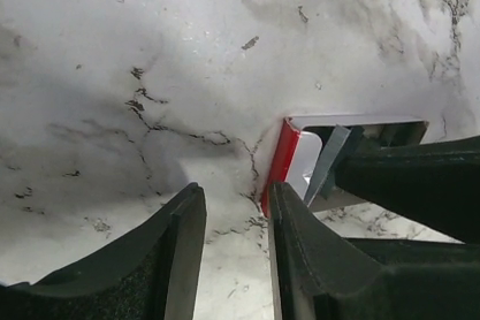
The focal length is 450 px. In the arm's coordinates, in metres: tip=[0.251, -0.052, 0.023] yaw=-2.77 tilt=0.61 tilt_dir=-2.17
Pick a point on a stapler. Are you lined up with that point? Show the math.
Stapler: pixel (290, 161)
Spot straight below the gripper: (219, 172)
Gap right in the image ≈ 0.023 m
Gap up in the image ≈ 0.003 m
Image right, in the arm's axes = (cos(yaw), sin(yaw)) = (cos(-2.77), sin(-2.77)) = (-0.932, -0.363)
Image up, in the arm's axes = (-sin(yaw), cos(yaw)) = (0.363, -0.932)
Move = gap right * image right + gap up * image up = 0.023 * (-0.932, -0.363) + 0.003 * (0.363, -0.932) = (-0.020, -0.011) m
New position = tip + move = (0.251, -0.052) + (-0.020, -0.011) = (0.231, -0.063) m
Length of the move = sqrt((-0.020)^2 + (-0.011)^2) = 0.023 m
Lined up (within 0.02 m)? 0.023 >= 0.02, so no
